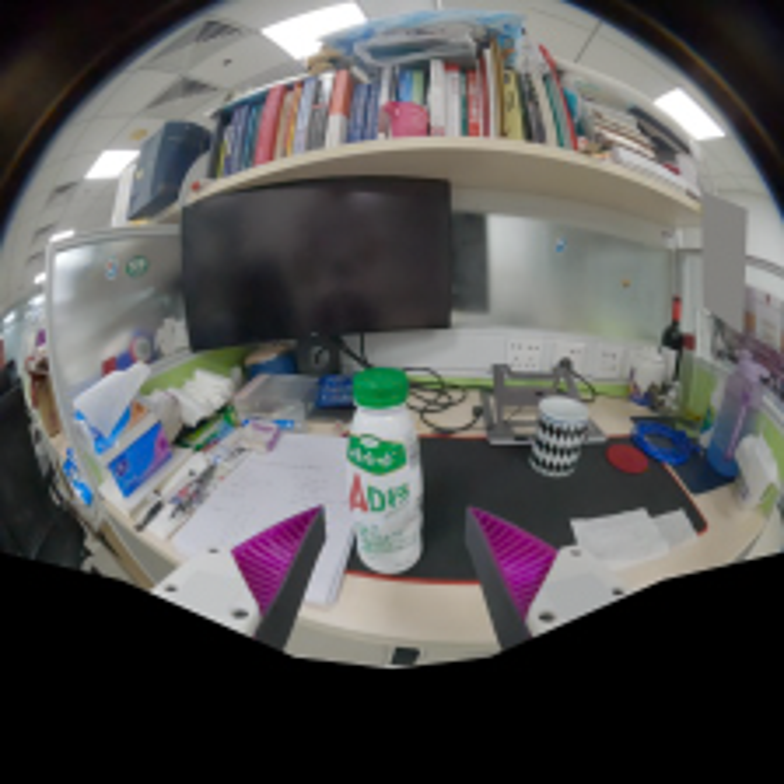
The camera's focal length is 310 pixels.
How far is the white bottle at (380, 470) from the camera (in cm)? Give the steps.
Real size ≈ 5.2 cm
Edges: (351, 470), (421, 470)
Size in the image = 421 − 351 = 70 px
Depth = focal length × real size ÷ size in the image = 310 × 5.2 ÷ 70 = 23.0 cm
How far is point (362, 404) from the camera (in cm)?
20.4
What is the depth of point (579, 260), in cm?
57.1
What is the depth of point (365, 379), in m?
0.208
